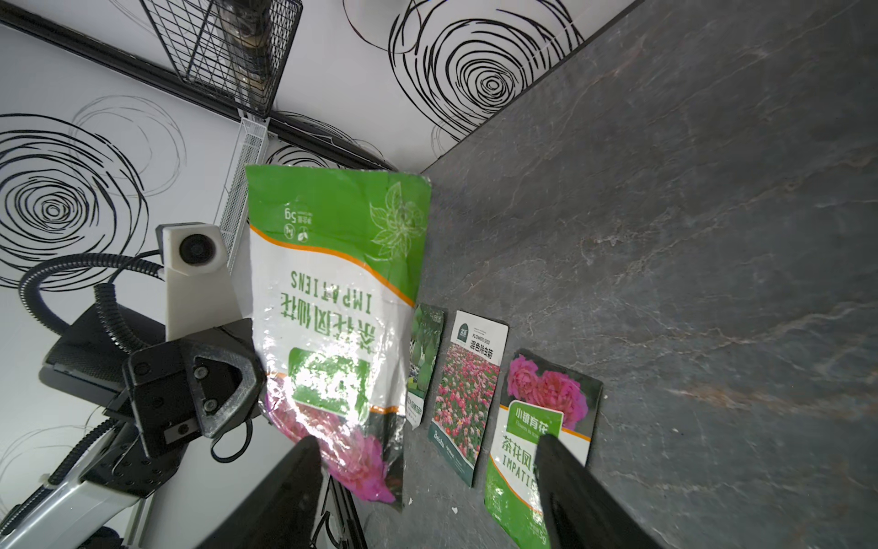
[request] In which direction and by how much should the end effector translate sideways to align with the packet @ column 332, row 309?
[reply] 46 mm to the left
[request] As viewed from the wrist camera, by how much is the packet above or below the gripper's line?
[reply] 12 mm up
[request] How far must you still advance to be level with the packet?
[reply] 55 mm
